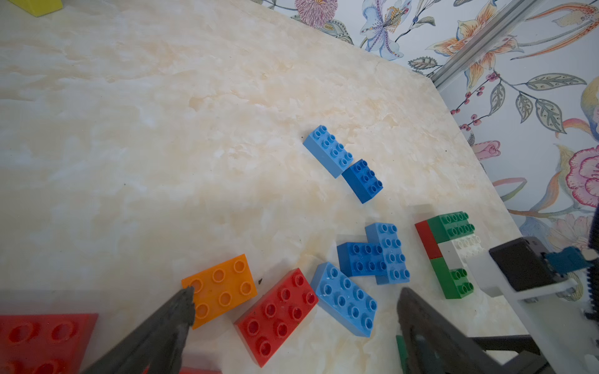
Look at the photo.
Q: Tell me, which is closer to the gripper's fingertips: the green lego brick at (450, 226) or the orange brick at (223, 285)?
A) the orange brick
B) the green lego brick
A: A)
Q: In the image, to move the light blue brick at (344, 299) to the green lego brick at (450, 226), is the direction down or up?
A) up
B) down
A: A)
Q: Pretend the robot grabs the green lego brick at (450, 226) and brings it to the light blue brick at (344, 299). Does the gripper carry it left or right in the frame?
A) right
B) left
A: B)
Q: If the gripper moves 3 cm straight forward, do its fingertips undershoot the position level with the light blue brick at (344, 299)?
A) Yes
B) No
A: A)
